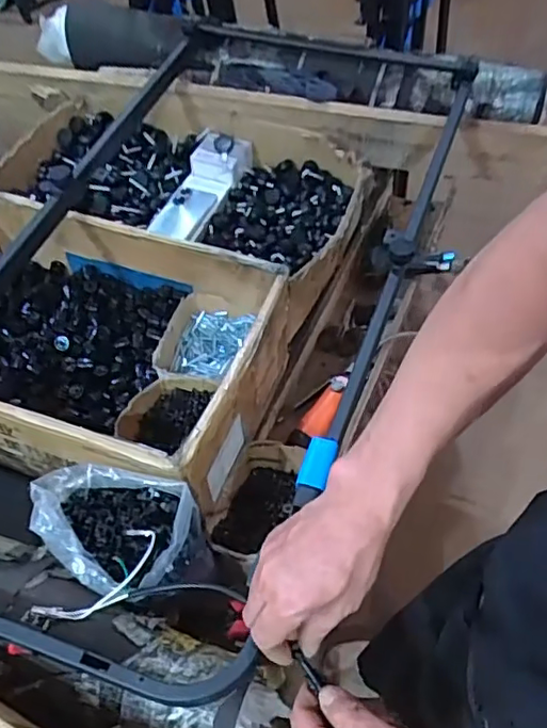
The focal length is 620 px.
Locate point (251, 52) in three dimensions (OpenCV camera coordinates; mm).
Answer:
(-43, -574, 1271)

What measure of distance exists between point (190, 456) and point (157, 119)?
79.6cm

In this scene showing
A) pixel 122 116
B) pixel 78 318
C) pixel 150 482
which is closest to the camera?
pixel 150 482

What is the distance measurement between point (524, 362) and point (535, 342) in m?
0.016

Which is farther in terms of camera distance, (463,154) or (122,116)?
(122,116)

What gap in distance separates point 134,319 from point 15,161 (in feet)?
1.357

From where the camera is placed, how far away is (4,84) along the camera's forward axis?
133.8cm

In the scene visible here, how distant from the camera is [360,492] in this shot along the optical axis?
46.4 centimetres

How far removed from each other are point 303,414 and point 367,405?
0.104m

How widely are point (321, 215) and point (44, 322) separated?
1.612 feet

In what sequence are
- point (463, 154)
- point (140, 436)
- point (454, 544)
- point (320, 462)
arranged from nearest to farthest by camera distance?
point (320, 462)
point (140, 436)
point (463, 154)
point (454, 544)

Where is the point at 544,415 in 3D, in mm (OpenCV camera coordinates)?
(704, 140, 1626)

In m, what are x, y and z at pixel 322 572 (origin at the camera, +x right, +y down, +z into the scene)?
(0.036, 0.155, 0.444)

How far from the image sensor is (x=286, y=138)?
118.5 cm

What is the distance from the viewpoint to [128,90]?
4.125ft

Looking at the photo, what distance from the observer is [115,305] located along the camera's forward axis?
1005mm

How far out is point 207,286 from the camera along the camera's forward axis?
956 mm

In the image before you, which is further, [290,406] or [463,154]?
[463,154]

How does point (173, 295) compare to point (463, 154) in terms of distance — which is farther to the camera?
point (463, 154)

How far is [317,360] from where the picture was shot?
1.049 meters

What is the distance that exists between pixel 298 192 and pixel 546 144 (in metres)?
0.413

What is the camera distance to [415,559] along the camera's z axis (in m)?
1.464

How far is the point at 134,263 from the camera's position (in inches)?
39.33
